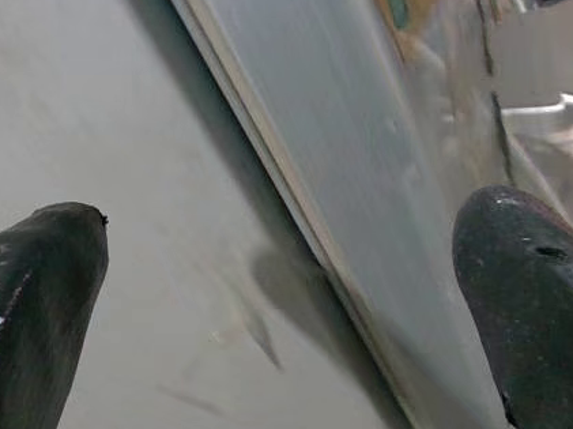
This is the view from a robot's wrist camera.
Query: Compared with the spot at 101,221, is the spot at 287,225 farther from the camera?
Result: Yep.
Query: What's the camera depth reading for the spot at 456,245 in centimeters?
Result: Approx. 10.2 cm.
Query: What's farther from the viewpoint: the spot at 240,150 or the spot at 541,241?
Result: The spot at 240,150.
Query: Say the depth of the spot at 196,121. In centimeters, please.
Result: Approx. 13.0 cm.
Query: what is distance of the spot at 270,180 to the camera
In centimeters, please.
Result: Approx. 14.1 cm.
